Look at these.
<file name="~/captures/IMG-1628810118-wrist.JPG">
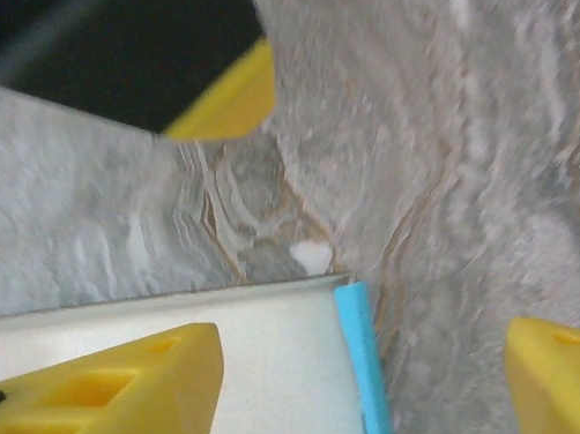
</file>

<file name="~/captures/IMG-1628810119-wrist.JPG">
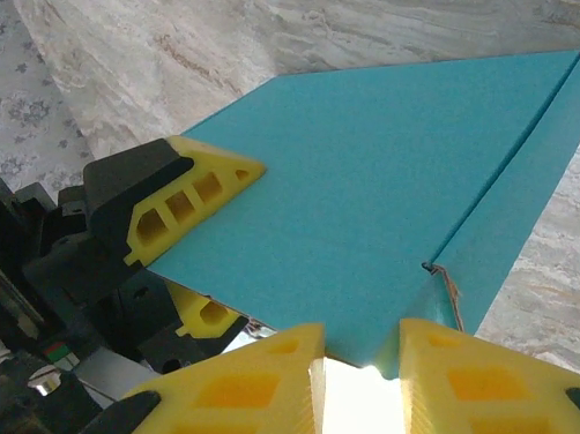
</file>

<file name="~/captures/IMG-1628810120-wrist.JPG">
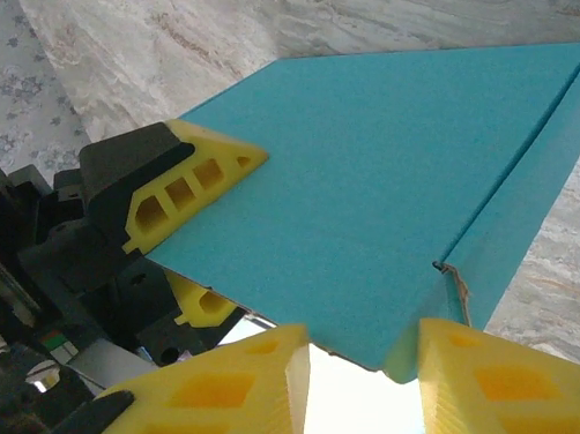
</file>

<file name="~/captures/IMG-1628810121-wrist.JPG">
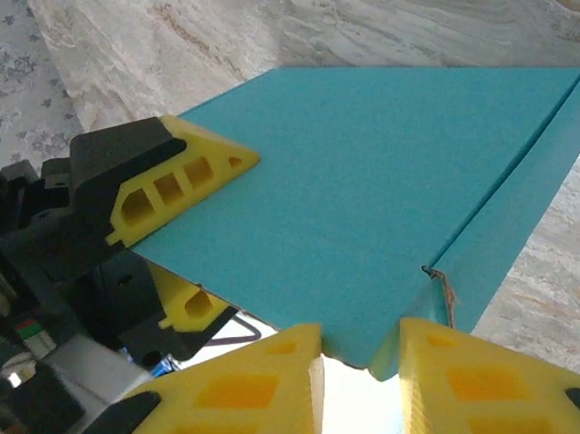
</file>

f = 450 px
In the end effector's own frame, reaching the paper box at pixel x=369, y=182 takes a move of 0.2 cm to the right, 0.8 cm up and 5.7 cm forward.
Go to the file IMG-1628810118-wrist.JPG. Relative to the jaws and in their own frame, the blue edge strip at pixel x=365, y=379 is 0.2 cm to the right, 8.1 cm down and 5.8 cm forward.
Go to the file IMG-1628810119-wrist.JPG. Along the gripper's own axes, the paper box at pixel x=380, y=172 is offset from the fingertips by 0.6 cm to the right, 0.9 cm up and 6.3 cm forward.
